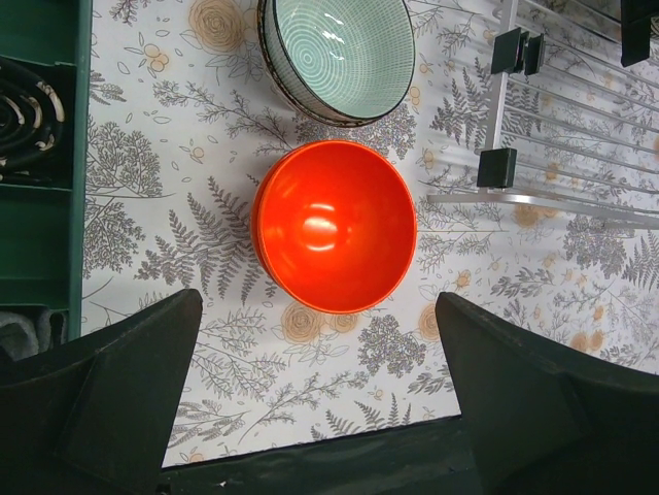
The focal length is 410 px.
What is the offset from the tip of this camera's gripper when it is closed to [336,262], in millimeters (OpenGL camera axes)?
(12, 10, -155)

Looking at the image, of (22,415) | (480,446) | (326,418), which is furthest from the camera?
(326,418)

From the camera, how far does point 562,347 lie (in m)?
0.092

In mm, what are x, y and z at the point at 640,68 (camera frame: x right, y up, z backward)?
(409, 234, -512)

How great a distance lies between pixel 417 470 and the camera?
0.430 meters

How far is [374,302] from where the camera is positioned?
10.64 inches

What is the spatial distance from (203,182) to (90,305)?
4.55 inches

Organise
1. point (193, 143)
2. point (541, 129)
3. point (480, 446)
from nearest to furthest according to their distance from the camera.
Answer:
point (480, 446), point (193, 143), point (541, 129)

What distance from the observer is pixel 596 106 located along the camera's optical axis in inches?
19.02

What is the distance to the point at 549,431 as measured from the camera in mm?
76

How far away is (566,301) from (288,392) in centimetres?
37.8

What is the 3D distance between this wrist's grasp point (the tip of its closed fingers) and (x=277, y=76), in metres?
0.161

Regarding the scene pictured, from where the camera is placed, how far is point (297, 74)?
0.230 metres

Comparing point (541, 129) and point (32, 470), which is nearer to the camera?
point (32, 470)

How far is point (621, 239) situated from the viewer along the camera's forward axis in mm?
542

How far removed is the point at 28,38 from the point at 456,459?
534 millimetres

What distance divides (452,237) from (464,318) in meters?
0.302

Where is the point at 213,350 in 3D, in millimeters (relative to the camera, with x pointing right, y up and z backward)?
(-84, -77, -315)

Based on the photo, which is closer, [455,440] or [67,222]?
[67,222]

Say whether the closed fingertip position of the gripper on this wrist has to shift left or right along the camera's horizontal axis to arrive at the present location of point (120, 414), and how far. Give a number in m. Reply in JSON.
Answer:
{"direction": "left", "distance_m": 0.045}

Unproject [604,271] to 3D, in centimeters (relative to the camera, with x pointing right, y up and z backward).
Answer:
(38.0, -2.7, -53.4)

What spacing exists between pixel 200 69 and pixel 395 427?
369mm

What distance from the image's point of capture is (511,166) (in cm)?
31.1

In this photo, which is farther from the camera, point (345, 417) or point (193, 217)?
point (345, 417)

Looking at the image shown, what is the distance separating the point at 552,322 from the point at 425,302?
21.0 cm

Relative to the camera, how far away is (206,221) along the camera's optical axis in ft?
0.986

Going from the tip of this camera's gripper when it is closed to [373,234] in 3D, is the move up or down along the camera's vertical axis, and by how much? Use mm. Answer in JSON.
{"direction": "up", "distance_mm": 30}
